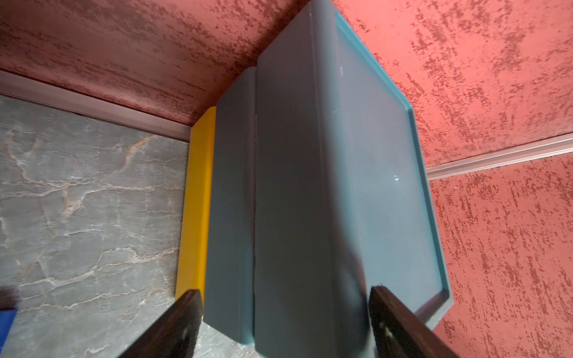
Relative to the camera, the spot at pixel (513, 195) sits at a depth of 53.4 cm.
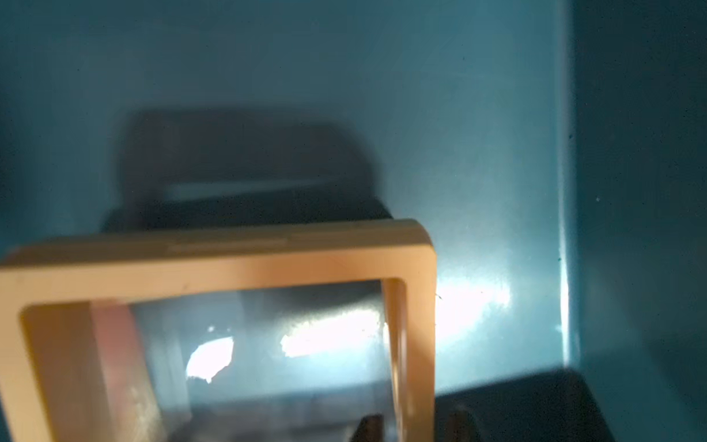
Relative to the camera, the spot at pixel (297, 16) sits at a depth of 10.8 cm.
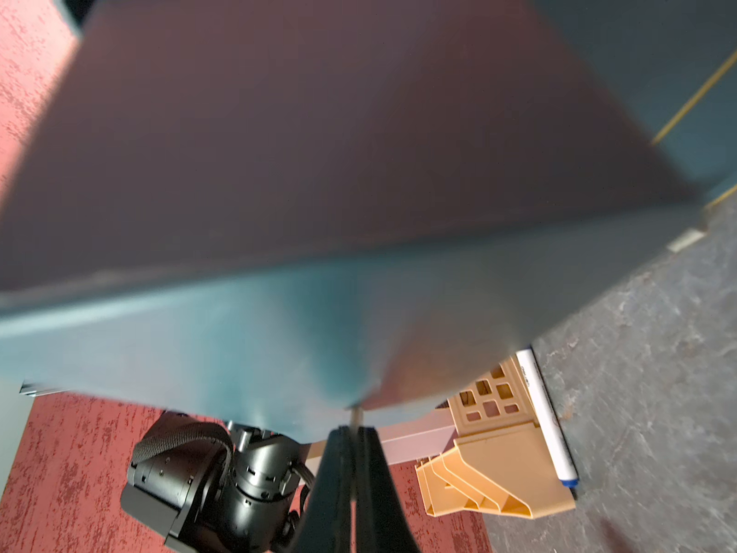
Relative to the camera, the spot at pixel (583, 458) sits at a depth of 28.4 cm.
